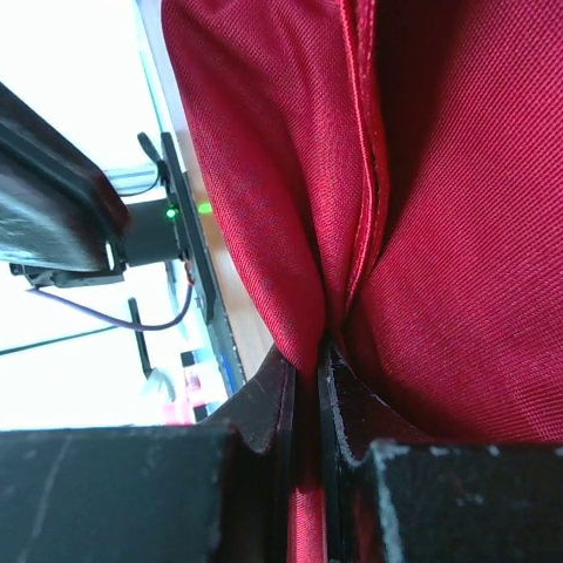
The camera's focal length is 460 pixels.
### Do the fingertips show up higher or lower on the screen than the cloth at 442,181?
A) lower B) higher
A

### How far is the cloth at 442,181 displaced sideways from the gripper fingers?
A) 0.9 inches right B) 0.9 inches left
A

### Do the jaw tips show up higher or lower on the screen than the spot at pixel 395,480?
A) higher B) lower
A

